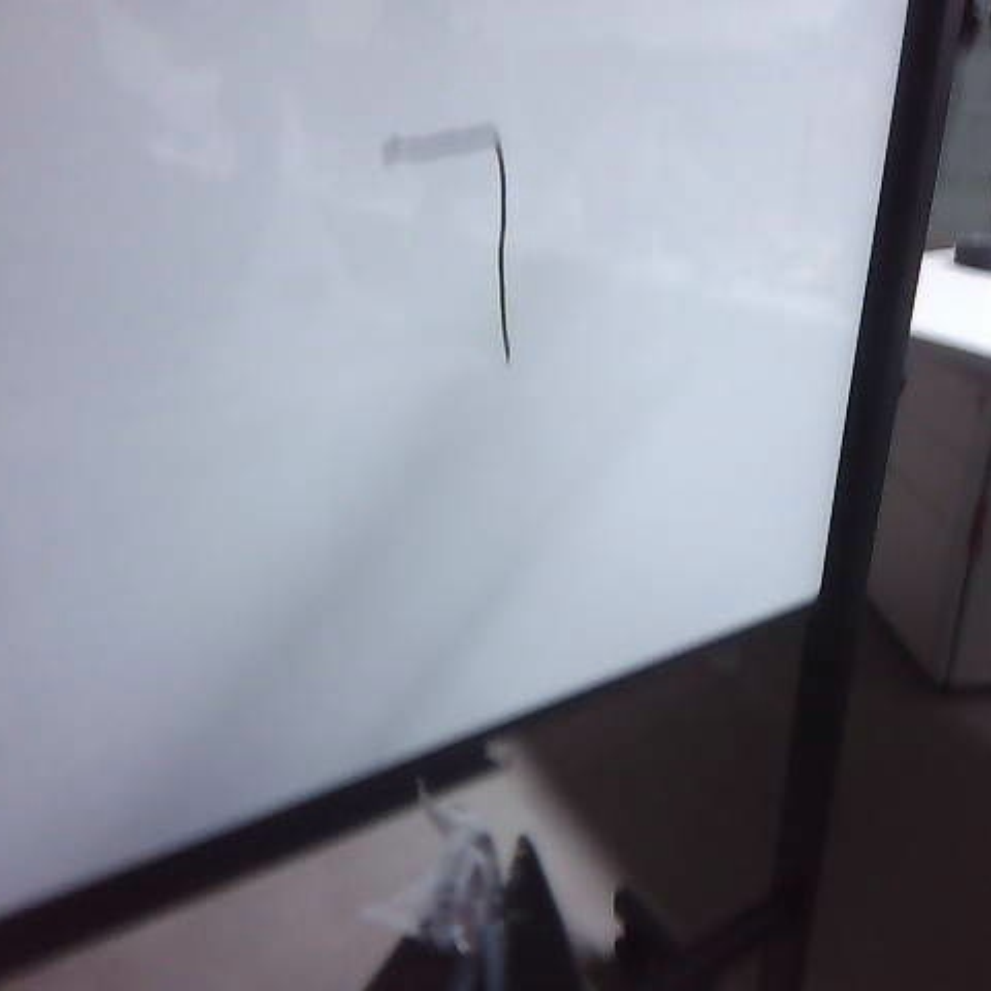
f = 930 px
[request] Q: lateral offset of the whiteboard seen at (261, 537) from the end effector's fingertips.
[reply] 15.2 cm left
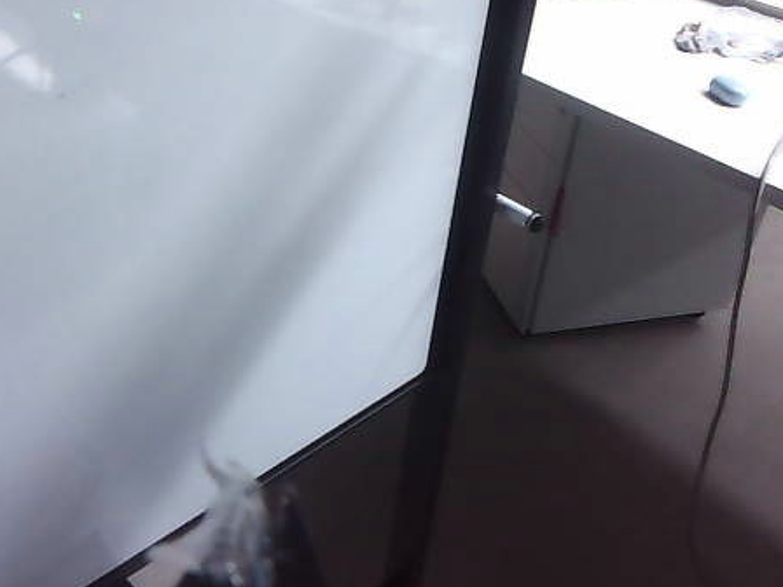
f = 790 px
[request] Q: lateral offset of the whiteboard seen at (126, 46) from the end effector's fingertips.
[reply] 9.7 cm left
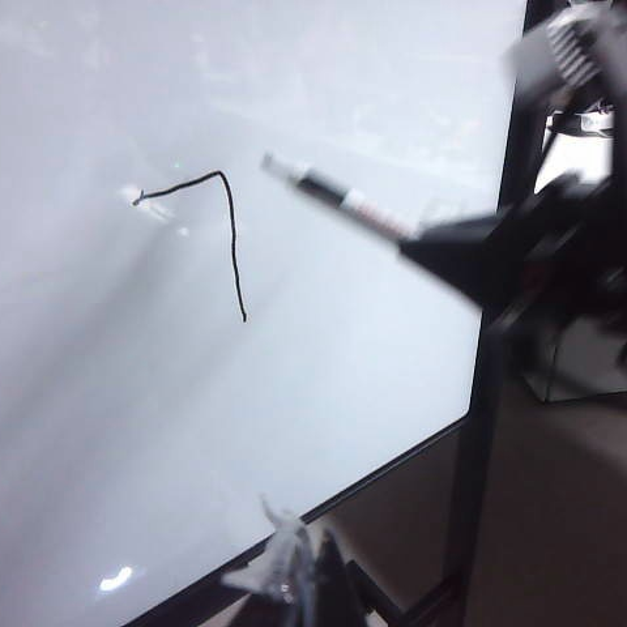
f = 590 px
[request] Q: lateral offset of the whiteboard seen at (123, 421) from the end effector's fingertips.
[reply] 16.1 cm left
